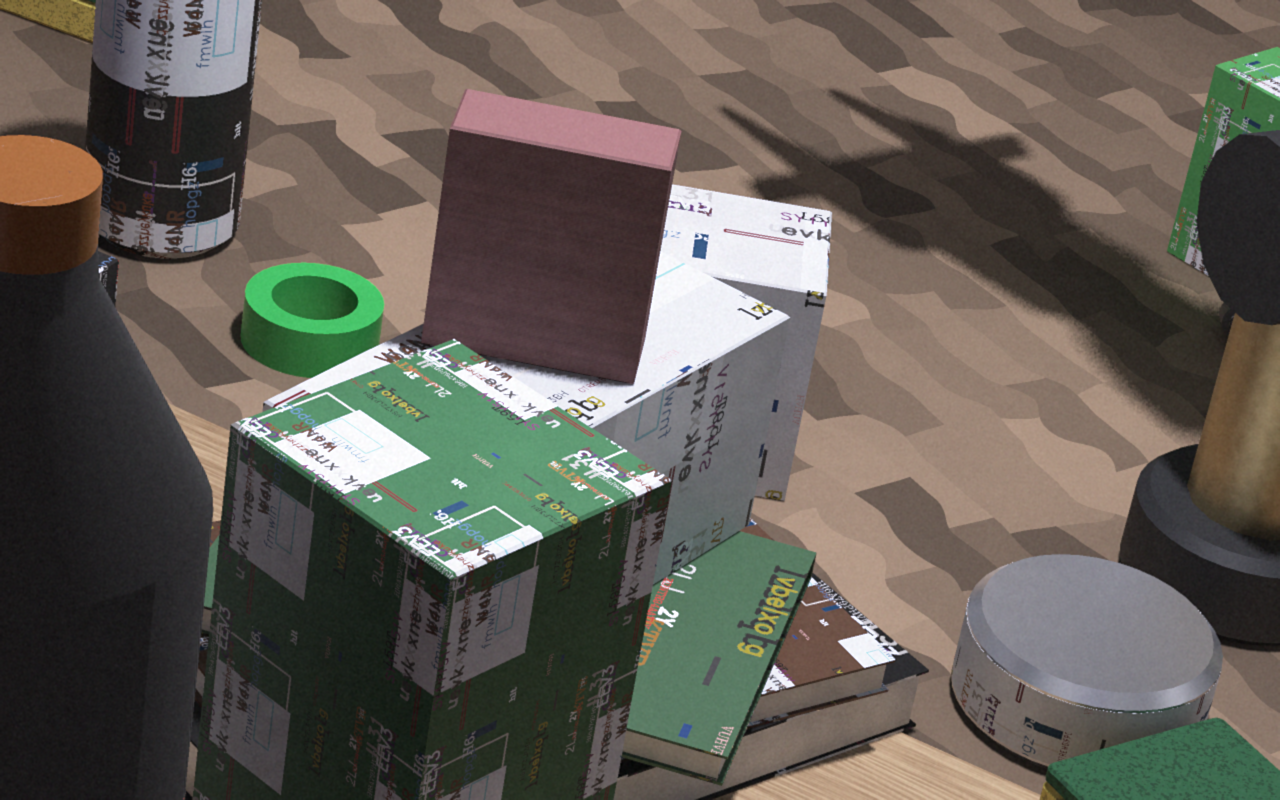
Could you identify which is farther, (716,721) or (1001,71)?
(1001,71)

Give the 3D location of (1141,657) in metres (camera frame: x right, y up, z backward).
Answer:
(0.162, -0.083, -1.095)

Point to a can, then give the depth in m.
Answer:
[1081,657], 1.090 m

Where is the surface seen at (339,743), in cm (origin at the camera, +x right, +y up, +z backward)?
(-7.2, -8.2, -81.2)

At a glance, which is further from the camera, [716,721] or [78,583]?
[716,721]

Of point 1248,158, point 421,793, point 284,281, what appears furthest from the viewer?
point 284,281

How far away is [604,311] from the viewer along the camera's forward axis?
999 mm

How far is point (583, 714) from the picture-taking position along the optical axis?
0.833 metres

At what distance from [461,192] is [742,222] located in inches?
9.13

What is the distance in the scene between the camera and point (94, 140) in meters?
1.272

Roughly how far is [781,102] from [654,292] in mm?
439

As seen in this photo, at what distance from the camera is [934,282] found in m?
1.365

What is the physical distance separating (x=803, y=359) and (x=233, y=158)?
24.5 centimetres

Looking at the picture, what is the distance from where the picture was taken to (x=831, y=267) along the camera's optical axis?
53.65 inches

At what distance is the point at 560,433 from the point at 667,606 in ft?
0.795

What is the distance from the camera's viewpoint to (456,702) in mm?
789

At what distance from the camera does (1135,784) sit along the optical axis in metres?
1.051

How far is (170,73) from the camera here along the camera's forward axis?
1.242 meters
